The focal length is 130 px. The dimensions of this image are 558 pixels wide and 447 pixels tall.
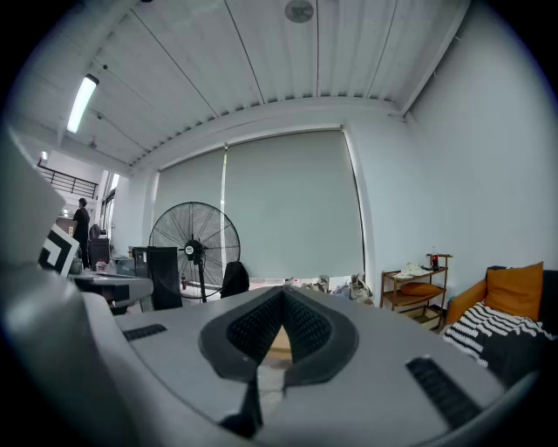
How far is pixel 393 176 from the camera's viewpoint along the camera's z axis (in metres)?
1.142

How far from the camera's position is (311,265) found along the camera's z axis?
1.406m

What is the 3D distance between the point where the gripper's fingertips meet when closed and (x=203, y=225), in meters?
1.080

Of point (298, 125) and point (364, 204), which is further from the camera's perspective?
point (298, 125)

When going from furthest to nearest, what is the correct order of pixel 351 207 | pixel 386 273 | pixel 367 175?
1. pixel 351 207
2. pixel 367 175
3. pixel 386 273

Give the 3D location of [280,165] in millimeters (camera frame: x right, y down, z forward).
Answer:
(-30, -727, 1582)

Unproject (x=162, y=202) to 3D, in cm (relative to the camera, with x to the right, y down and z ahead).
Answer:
(-222.5, -39.1, 193.4)

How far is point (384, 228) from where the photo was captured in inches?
43.66

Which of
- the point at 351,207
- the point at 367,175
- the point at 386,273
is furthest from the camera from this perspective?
the point at 351,207

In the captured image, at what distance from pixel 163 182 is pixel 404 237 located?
3.803 m

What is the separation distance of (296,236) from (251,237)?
1.785 feet

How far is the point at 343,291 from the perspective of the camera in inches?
45.76

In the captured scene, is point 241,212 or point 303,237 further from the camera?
point 241,212

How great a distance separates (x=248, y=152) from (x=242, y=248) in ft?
4.300

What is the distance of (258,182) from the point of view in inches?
63.42

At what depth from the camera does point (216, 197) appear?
170.5 centimetres

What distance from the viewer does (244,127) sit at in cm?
157.7

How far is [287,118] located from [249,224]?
58.32 inches

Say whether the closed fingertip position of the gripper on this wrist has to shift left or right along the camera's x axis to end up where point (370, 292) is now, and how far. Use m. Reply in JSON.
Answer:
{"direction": "right", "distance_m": 0.861}

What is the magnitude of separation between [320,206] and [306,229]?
0.987ft

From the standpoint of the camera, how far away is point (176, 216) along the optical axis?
882 mm

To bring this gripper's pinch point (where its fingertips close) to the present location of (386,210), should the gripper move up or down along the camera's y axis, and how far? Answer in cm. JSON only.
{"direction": "up", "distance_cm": 17.7}

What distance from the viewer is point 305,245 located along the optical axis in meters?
1.438

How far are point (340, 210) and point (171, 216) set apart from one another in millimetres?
1622

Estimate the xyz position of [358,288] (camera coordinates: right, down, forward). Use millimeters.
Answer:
(726, 624, 1085)

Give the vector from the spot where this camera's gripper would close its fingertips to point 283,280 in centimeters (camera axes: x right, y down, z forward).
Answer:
(2.0, 60.7, 133.8)

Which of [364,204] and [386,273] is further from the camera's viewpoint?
[364,204]
